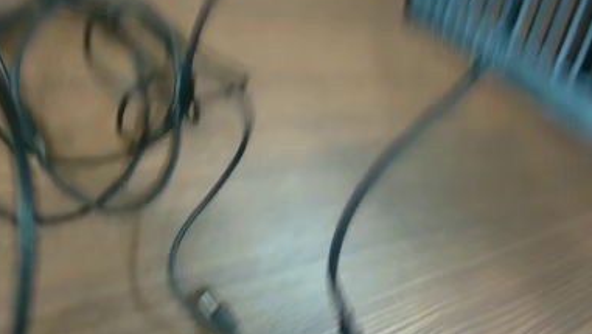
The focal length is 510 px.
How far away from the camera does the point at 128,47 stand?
29.6 centimetres

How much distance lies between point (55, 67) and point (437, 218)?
1.061ft

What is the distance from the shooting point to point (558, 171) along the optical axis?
0.595 m

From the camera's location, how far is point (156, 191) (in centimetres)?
28.7

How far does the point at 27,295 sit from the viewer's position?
23.2 centimetres

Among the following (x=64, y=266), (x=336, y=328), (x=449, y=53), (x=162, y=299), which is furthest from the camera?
(x=449, y=53)

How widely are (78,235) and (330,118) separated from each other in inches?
8.15

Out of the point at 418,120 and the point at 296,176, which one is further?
the point at 418,120

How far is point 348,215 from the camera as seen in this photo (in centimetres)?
37.9

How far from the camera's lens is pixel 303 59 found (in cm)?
38.5

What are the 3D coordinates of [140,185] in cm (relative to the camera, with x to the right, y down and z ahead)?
(-9.0, 1.1, 28.2)

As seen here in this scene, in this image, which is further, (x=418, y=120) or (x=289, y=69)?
(x=418, y=120)

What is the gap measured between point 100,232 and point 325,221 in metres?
0.162

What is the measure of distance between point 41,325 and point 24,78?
0.420 feet

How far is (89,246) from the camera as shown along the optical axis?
0.842 ft

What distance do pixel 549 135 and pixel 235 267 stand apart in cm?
44.4

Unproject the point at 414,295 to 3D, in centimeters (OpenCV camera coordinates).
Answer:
(9.2, 10.2, 40.4)

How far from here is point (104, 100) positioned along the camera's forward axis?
28.0 cm

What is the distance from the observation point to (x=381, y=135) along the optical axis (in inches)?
16.57

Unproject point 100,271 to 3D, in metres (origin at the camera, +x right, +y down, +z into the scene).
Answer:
(-0.104, 0.055, 0.257)

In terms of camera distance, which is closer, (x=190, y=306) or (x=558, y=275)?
(x=190, y=306)

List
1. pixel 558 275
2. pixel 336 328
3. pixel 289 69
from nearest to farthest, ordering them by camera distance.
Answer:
pixel 336 328
pixel 289 69
pixel 558 275

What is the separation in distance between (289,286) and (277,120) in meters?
0.114
